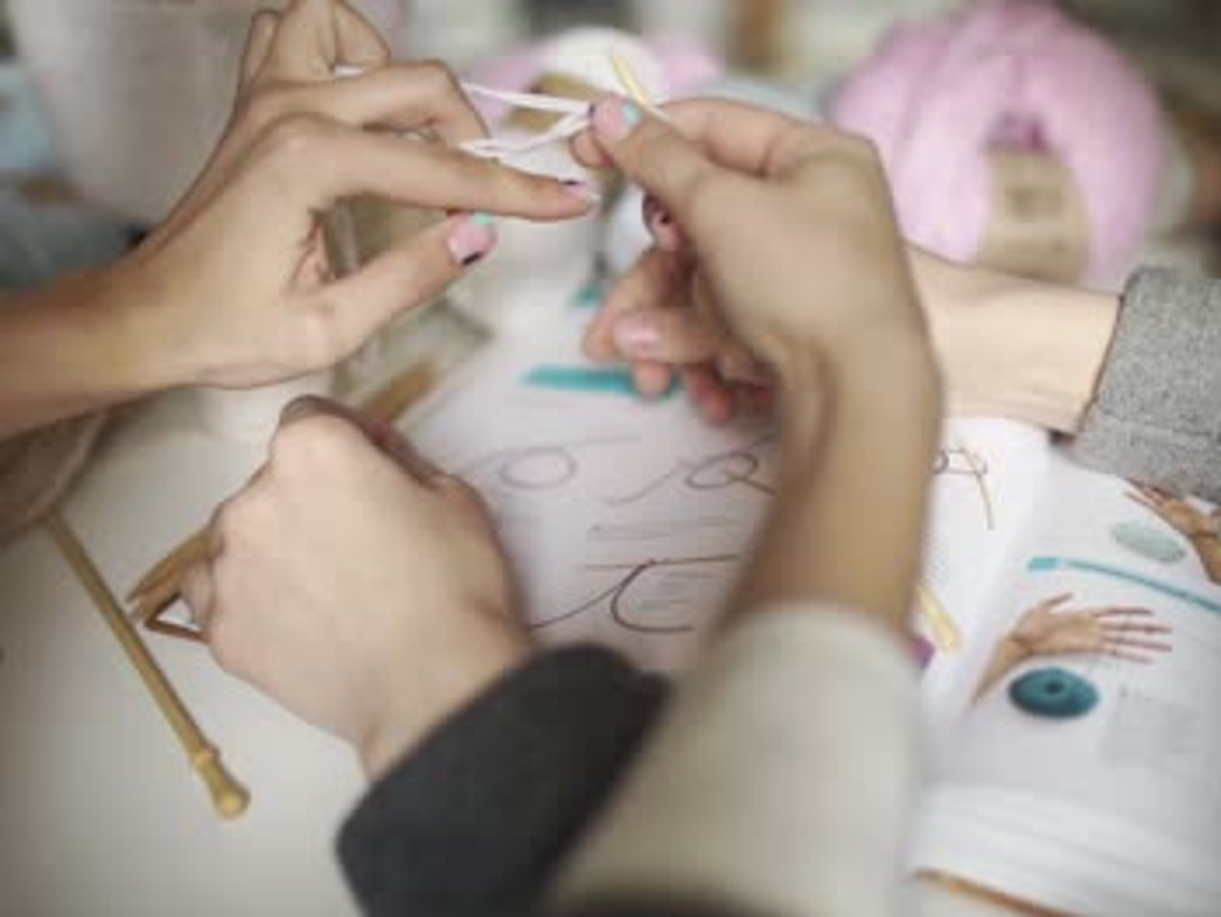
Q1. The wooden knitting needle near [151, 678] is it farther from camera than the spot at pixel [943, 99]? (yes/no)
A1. No.

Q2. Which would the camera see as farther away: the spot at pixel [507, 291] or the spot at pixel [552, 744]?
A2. The spot at pixel [507, 291].

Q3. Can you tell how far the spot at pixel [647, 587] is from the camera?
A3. Approx. 57.0 centimetres.

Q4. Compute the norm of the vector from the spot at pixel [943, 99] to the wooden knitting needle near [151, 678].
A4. Approx. 47.6 centimetres.

